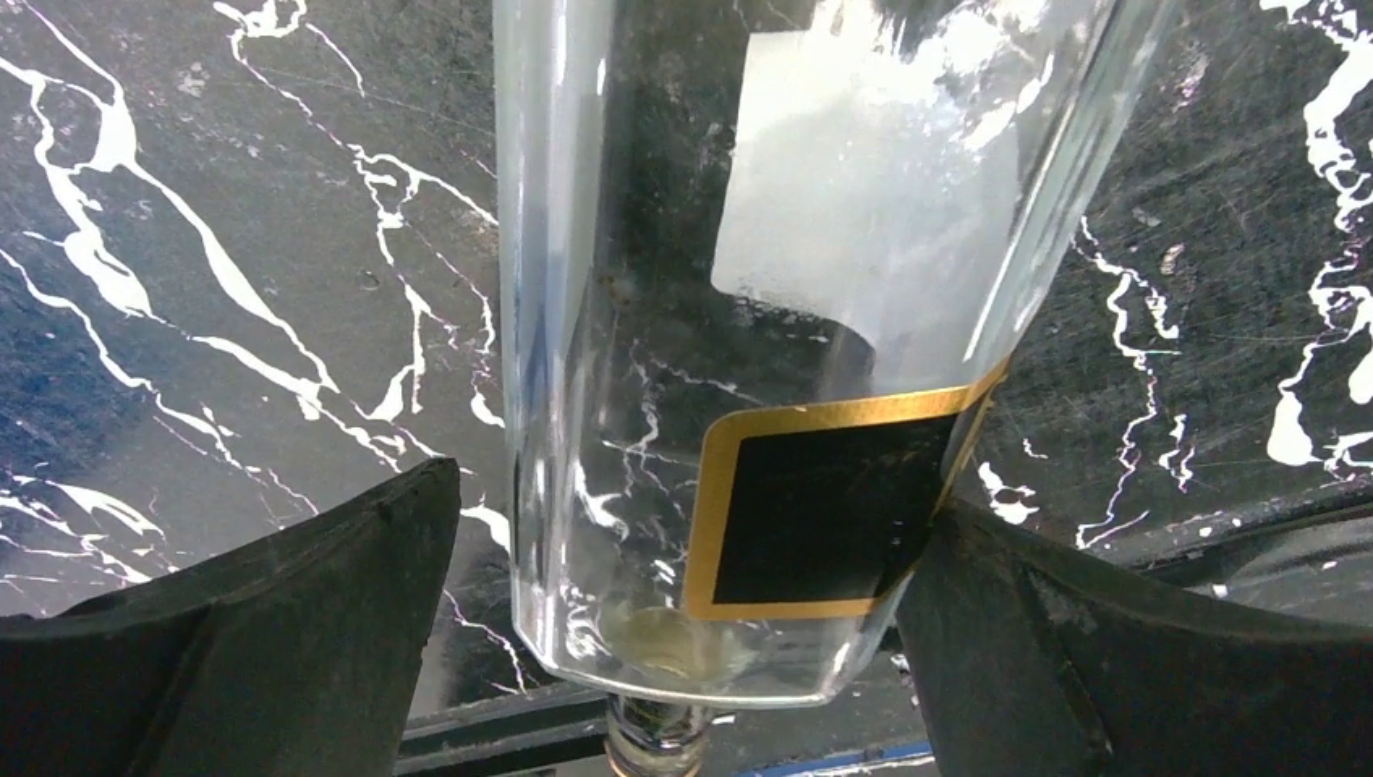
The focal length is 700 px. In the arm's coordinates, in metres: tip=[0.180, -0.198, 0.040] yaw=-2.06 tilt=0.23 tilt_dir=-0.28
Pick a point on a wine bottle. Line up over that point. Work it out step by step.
Wine bottle: at (648, 324)
Going straight down, the gripper lands at: (662, 478)
Offset right in the picture ≈ 0.000 m
Offset up in the picture ≈ 0.059 m
Picture right, in the arm's axes = (cos(yaw), sin(yaw)) = (cos(-2.06), sin(-2.06)) = (-0.470, -0.883)
Picture up, in the arm's axes = (-sin(yaw), cos(yaw)) = (0.883, -0.470)
Move = offset right · picture right + offset up · picture up = 0.000 · (-0.470, -0.883) + 0.059 · (0.883, -0.470) = (0.052, -0.028) m
Target = tip + move = (0.180, -0.198) + (0.052, -0.028) = (0.232, -0.226) m
Length of the move = √(0.052² + (-0.028)²) = 0.059 m
Lined up before moving (within 0.02 m)? 0.059 ≥ 0.02, so no
